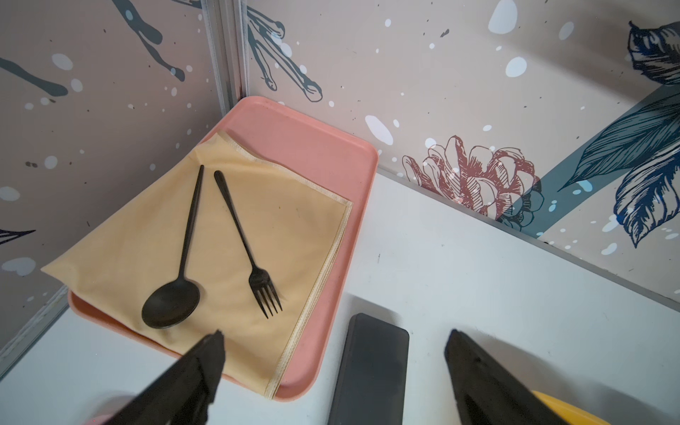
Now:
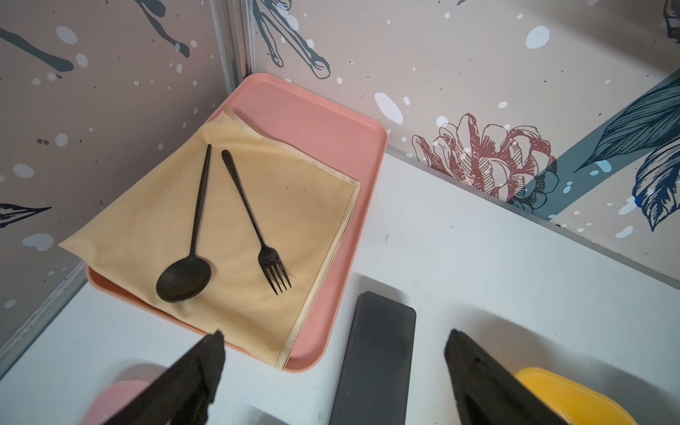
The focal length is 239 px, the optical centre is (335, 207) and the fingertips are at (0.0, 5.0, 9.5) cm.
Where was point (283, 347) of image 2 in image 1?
[273, 374]
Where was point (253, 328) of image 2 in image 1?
[242, 354]
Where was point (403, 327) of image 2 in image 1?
[396, 349]
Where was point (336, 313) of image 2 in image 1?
[328, 336]
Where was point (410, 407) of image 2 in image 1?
out of view
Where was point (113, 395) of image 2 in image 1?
out of view
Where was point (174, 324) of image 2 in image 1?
[159, 351]
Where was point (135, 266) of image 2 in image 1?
[120, 291]
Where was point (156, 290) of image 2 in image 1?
[141, 316]
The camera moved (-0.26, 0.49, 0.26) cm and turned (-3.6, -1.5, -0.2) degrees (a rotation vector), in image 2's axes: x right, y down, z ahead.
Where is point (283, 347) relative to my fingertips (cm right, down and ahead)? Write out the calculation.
In image 1: (273, 374)
Lens distortion: small
With the camera's turn undone = (273, 374) rotated by (3.6, 1.5, 0.2) degrees = (281, 351)
Parallax in y = 351 − 347 = 4 px, too small to triangulate
Depth by eye ≈ 24.0 cm
Right of the camera ≈ -5.3 cm
Down from the camera ≈ 13.2 cm
Offset = (right, down, depth) − fingertips = (-5.3, 13.2, 24.0) − (0.0, 5.0, 9.5) = (-5.3, 8.2, 14.5) cm
Between the fingers? no
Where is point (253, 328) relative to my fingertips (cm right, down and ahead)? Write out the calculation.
In image 1: (242, 354)
Lens distortion: small
With the camera's turn undone = (242, 354) rotated by (3.6, 1.5, 0.2) degrees = (252, 332)
Parallax in y = 332 − 328 = 4 px, too small to triangulate
Depth by eye ≈ 24.8 cm
Right of the camera ≈ -8.5 cm
Down from the camera ≈ 11.7 cm
Offset = (right, down, depth) − fingertips = (-8.5, 11.7, 24.8) − (0.0, 5.0, 9.5) = (-8.5, 6.7, 15.3) cm
Between the fingers? no
